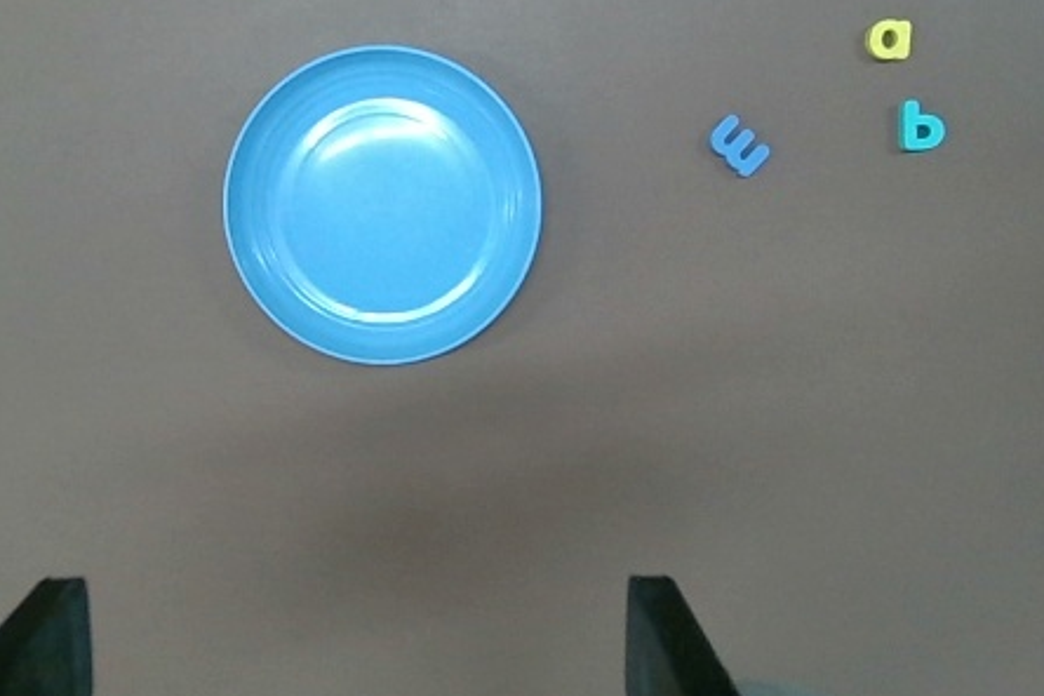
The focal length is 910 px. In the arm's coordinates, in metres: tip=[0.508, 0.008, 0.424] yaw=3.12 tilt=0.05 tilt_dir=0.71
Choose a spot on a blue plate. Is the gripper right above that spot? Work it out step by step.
Blue plate: at (382, 208)
Going straight down, the gripper lands at: (430, 267)
Offset right in the picture ≈ -0.031 m
Offset up in the picture ≈ 0.038 m
Picture right, in the arm's axes = (cos(yaw), sin(yaw)) = (cos(3.12), sin(3.12)) = (-1.000, 0.022)
Picture up, in the arm's axes = (-sin(yaw), cos(yaw)) = (-0.022, -1.000)
Move = offset right * picture right + offset up * picture up = -0.031 * (-1.000, 0.022) + 0.038 * (-0.022, -1.000) = (0.030, -0.039) m
New position = tip + move = (0.508, 0.008) + (0.030, -0.039) = (0.538, -0.031) m
Distance to move = sqrt(0.030^2 + (-0.039)^2) = 0.049 m
Lined up (within 0.02 m)? 0.049 >= 0.02, so no
